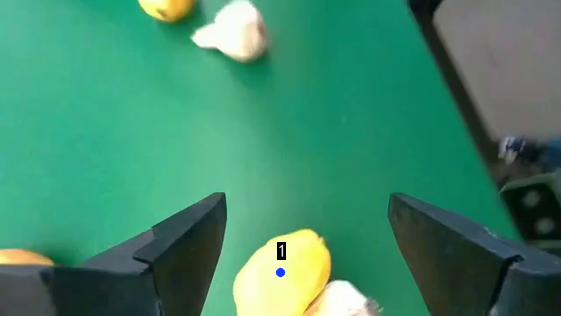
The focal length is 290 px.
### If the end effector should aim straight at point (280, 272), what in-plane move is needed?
Left 0.4 inches / down 2.4 inches

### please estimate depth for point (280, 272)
6.4 inches

